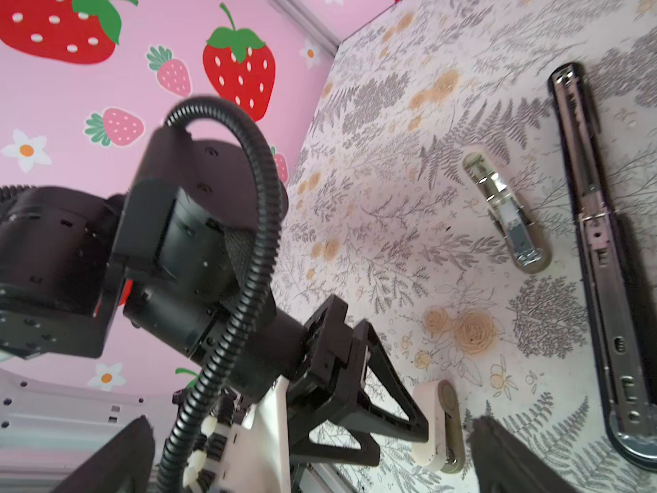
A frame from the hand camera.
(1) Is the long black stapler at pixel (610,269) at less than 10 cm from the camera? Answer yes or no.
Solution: No.
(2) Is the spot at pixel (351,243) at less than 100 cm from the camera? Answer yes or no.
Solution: Yes.
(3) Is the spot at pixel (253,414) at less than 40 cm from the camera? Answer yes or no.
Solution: Yes.
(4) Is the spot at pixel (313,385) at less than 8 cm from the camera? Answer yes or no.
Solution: No.
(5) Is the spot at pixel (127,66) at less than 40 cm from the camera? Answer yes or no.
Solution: No.
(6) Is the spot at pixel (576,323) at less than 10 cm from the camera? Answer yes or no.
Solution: No.
